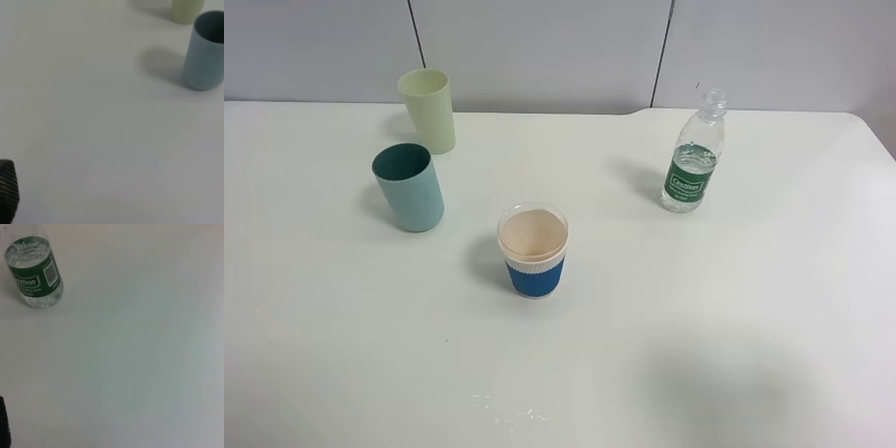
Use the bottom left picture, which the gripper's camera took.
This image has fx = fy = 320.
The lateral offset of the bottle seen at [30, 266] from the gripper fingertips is 13.1 cm to the left.
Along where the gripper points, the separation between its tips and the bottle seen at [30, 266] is 30.6 cm.
